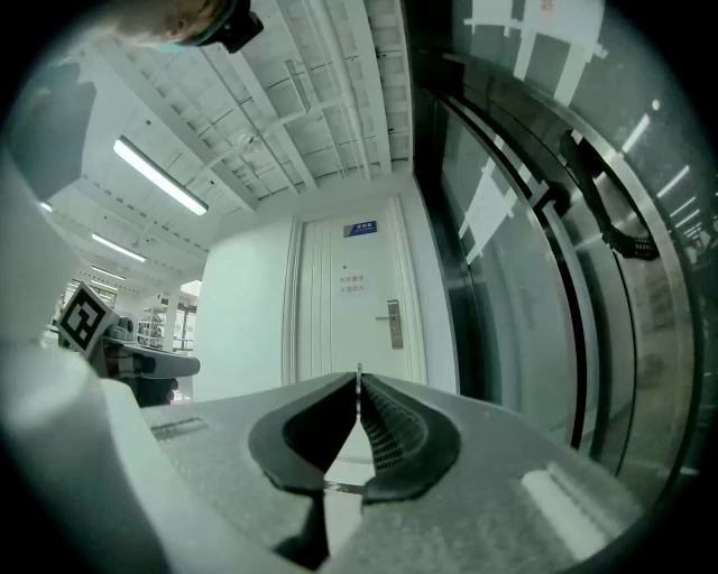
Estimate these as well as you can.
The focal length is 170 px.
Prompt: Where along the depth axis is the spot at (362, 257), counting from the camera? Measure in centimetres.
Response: About 133 centimeters.

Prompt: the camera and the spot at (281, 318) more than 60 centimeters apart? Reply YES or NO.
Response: YES.

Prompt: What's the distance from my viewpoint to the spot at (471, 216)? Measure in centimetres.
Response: About 77 centimeters.

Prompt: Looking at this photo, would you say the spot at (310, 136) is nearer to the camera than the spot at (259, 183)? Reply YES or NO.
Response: YES.

